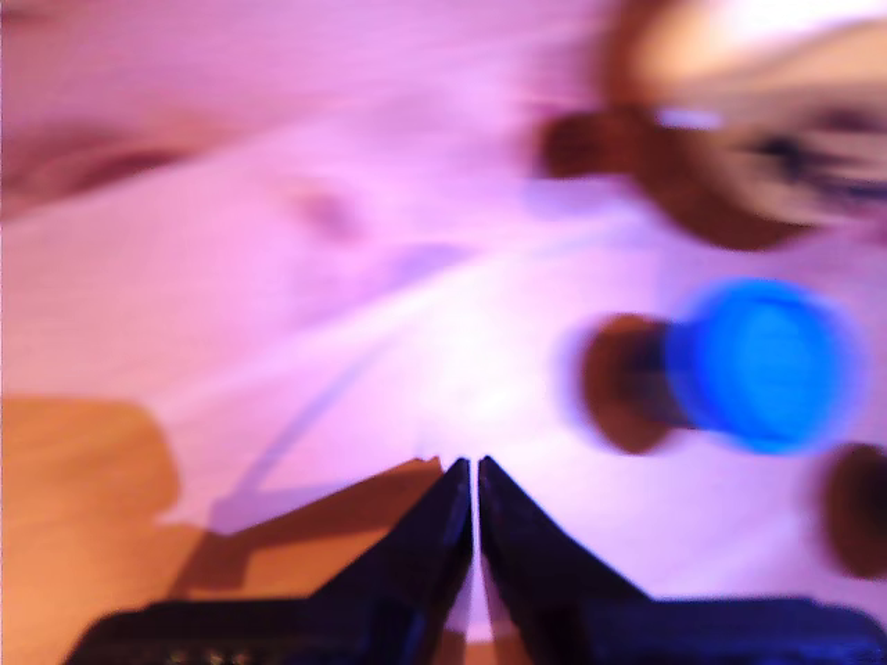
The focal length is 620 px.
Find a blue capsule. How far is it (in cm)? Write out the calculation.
Pixel: (756, 363)
Edges: (708, 300), (814, 438)
Size in pixels = √((814 - 708)² + (438 - 300)²) = 174 px
Physical size ≈ 3.7 cm
Depth = focal length × physical size / size in pixels = 620 × 3.7 / 174 = 13.2 cm
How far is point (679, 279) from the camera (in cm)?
17.9
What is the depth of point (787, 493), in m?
0.179
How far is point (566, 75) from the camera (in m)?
0.178
